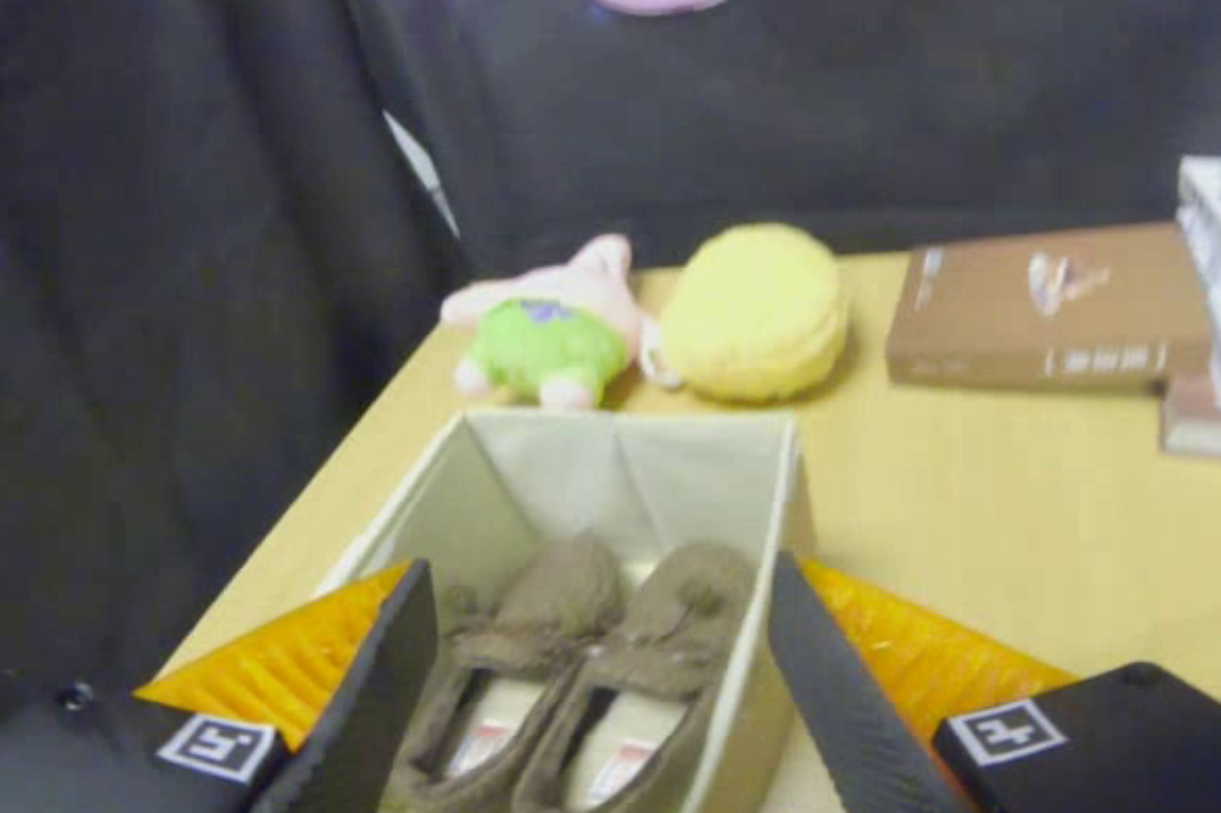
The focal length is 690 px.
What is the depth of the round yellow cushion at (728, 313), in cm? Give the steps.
Actual size ≈ 15.8 cm
Edges: (661, 313), (847, 313)
Size in the image = 847 - 661 = 186 px
Depth = focal length * actual size / size in the image = 690 * 15.8 / 186 = 58.6 cm
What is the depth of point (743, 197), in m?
0.922
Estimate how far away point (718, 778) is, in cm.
18.1
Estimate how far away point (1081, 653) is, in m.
0.283
